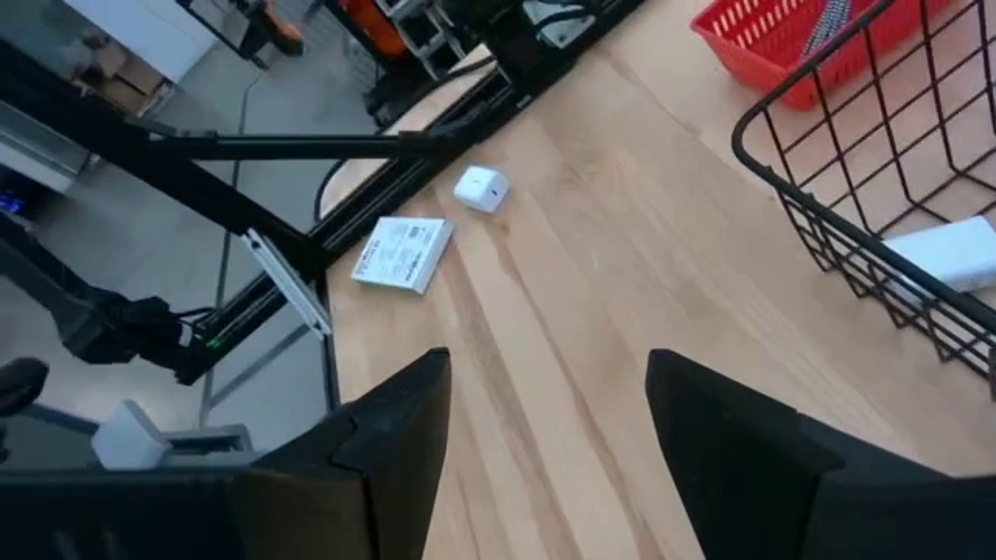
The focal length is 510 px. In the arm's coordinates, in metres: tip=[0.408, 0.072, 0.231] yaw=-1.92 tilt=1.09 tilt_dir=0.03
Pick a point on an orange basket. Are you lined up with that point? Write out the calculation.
Orange basket: pixel (755, 31)
Where the gripper would land if lowered vertically: (779, 527)
Error right in the picture: about 0.092 m (measured parallel to the ground, though from here the point appears left of the landing spot)
Error up in the picture: about 0.362 m
Picture right, in the arm's axes = (cos(yaw), sin(yaw)) = (cos(-1.92), sin(-1.92)) = (-0.342, -0.940)
Picture up, in the arm's axes = (-sin(yaw), cos(yaw)) = (0.940, -0.342)
Move = error right * picture right + error up * picture up = 0.092 * (-0.342, -0.940) + 0.362 * (0.940, -0.342) = (0.309, -0.210) m
New position = tip + move = (0.408, 0.072) + (0.309, -0.210) = (0.717, -0.138) m
Length of the move = sqrt(0.309^2 + (-0.210)^2) = 0.374 m
Lined up (within 0.02 m)? 0.374 >= 0.02, so no
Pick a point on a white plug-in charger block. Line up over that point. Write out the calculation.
White plug-in charger block: pixel (483, 185)
Where the gripper would land if lowered vertically: (779, 527)
Error right in the picture: about -0.174 m
Error up in the picture: about 0.324 m
Picture right, in the arm's axes = (cos(yaw), sin(yaw)) = (cos(-1.92), sin(-1.92)) = (-0.342, -0.940)
Picture up, in the arm's axes = (-sin(yaw), cos(yaw)) = (0.940, -0.342)
Move = error right * picture right + error up * picture up = -0.174 * (-0.342, -0.940) + 0.324 * (0.940, -0.342) = (0.364, 0.053) m
New position = tip + move = (0.408, 0.072) + (0.364, 0.053) = (0.772, 0.125) m
Length of the move = sqrt(0.364^2 + 0.053^2) = 0.368 m
Lined up before moving (within 0.02 m)? 0.368 >= 0.02, so no
